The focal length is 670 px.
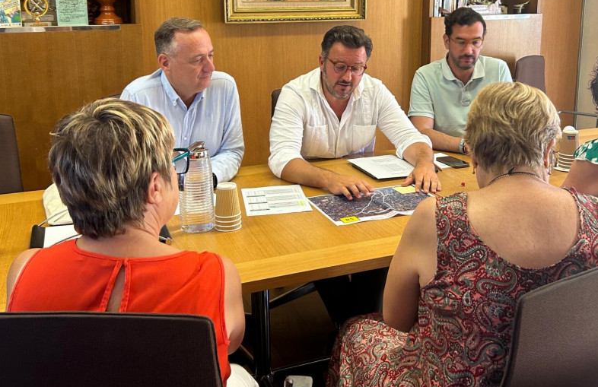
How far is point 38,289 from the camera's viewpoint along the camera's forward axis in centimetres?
120

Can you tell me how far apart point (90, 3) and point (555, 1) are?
3211mm

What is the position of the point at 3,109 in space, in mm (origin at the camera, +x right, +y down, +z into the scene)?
(-1508, -435, 3530)

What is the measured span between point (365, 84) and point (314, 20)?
137 cm

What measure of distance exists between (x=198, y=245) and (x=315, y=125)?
44.8 inches

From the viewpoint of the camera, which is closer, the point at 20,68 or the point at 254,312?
the point at 254,312

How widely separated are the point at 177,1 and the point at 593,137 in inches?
95.3

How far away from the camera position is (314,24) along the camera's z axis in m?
4.26

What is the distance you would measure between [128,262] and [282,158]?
1.42 metres

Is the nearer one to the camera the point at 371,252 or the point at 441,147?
the point at 371,252

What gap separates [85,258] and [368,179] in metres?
1.47

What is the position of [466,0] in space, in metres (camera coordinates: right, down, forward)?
(1.17, -1.34, 4.55)

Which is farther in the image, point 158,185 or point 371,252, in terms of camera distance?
point 371,252

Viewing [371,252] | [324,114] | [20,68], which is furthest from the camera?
[20,68]

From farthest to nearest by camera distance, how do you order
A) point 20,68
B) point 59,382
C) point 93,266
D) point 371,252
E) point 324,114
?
1. point 20,68
2. point 324,114
3. point 371,252
4. point 93,266
5. point 59,382

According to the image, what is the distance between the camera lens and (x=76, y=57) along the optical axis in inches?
141

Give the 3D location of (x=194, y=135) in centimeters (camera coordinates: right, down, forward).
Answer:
(-45, -25, 290)

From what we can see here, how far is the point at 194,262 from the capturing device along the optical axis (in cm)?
123

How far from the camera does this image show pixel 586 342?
1.15 metres

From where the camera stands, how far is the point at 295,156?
2609mm

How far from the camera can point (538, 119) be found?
4.39 ft

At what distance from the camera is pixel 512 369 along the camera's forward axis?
1.11m

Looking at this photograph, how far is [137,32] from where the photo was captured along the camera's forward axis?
3.65 meters
